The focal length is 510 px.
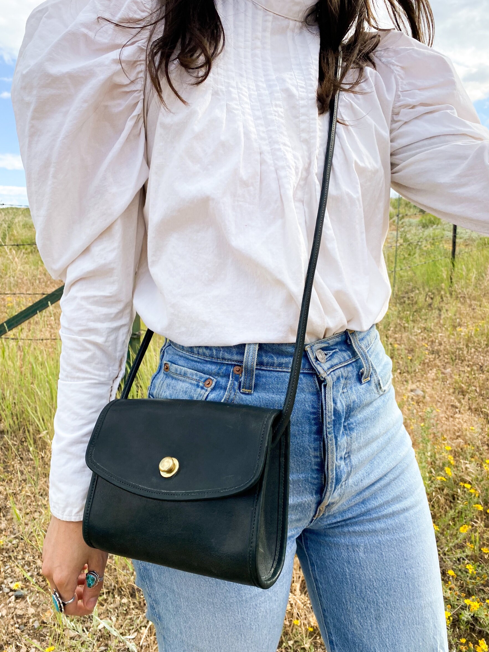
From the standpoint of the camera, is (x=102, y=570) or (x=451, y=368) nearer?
(x=102, y=570)

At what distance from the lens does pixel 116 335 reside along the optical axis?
0.88 m

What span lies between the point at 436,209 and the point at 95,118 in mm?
649

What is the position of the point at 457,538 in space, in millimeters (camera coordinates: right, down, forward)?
(813, 811, 1961)

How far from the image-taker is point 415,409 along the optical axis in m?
2.73

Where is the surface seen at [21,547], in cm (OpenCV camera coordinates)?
(-94, 93, 217)

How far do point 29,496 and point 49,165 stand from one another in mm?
2031

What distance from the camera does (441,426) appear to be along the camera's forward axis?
2.56 meters

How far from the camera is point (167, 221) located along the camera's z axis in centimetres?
81

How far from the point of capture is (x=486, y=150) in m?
0.91

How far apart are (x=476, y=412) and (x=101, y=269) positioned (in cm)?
252

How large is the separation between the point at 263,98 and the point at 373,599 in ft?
2.78

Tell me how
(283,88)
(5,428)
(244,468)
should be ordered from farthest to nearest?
(5,428) → (283,88) → (244,468)

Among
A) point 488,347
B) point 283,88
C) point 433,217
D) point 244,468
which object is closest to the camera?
point 244,468

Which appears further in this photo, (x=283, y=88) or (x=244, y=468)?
(x=283, y=88)

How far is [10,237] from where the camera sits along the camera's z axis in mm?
5589

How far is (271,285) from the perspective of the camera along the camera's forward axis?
0.79 meters

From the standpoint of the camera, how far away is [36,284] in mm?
4082

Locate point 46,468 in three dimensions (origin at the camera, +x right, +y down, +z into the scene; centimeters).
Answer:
(-97, 70, 254)

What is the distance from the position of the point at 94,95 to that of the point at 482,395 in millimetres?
2781

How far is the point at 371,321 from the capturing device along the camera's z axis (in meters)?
0.88

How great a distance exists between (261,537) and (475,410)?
2481mm
